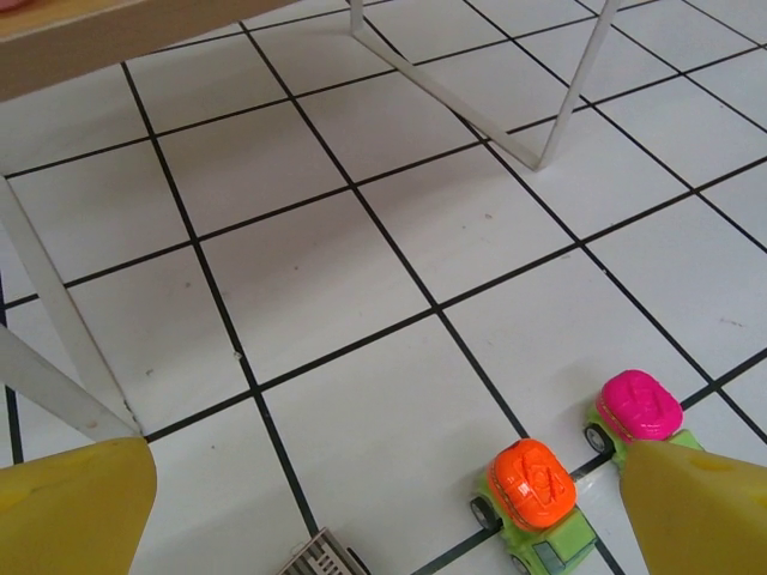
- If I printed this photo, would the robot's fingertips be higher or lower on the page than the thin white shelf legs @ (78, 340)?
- The robot's fingertips are lower in the photo.
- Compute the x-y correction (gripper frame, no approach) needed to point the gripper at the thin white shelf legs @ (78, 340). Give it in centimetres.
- You'd move 15.1 centimetres left and 5.2 centimetres down.
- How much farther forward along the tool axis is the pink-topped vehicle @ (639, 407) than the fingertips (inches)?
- Estimated 3.1 inches.
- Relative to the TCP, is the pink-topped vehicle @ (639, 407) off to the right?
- Yes.
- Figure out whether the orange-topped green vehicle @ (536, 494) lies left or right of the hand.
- Right, no doubt.
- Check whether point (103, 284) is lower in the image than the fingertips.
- No.
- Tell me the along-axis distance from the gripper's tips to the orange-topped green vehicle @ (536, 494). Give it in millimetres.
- 49 millimetres in the pointing direction.
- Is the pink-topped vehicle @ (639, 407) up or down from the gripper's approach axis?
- You'd move down.
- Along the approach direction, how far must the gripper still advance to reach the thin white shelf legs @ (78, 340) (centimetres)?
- 12.6 centimetres forward.
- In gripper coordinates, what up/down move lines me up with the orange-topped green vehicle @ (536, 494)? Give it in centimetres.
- Move 6.7 centimetres down.
